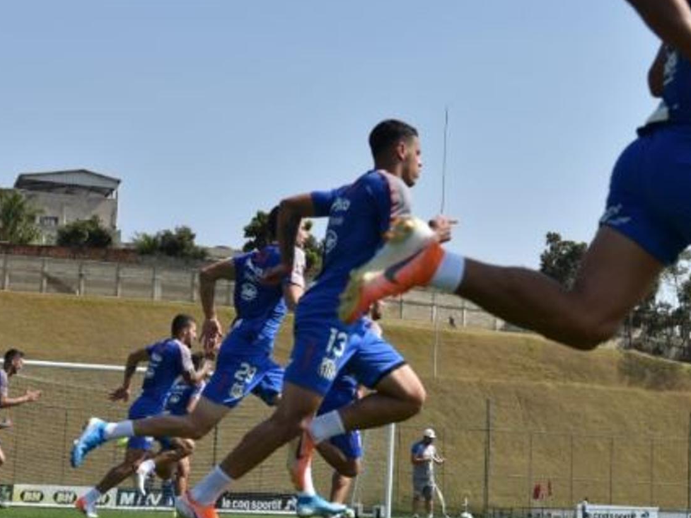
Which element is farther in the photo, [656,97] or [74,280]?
[74,280]

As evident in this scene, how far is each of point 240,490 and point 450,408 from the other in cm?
2794

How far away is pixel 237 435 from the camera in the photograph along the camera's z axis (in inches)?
1821

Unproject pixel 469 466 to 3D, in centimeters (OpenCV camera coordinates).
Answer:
(537, 900, 5891)

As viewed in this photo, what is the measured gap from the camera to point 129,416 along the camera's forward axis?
1456 cm

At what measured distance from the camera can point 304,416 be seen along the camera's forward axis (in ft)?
24.0

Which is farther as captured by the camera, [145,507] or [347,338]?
[145,507]

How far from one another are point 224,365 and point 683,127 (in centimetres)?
598

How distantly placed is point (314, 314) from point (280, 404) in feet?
1.88

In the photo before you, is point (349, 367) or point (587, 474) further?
point (587, 474)

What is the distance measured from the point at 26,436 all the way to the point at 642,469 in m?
31.2

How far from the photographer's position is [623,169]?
4.95m

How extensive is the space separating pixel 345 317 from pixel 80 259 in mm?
72488

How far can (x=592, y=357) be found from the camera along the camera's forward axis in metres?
73.3

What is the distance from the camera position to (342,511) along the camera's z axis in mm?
9559

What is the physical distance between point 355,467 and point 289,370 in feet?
10.2

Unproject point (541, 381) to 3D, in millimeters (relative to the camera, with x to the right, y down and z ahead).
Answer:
(10000, 6256, 68962)

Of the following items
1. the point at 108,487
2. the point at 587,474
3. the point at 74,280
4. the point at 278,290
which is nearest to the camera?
the point at 278,290

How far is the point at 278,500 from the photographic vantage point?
28563 millimetres

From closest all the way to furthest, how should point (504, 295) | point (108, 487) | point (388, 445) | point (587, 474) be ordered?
1. point (504, 295)
2. point (108, 487)
3. point (388, 445)
4. point (587, 474)

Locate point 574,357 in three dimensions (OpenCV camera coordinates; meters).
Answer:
(12.19, 5.28, 72.11)

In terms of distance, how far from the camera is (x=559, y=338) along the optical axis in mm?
4924

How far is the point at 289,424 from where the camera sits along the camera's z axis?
7.21m
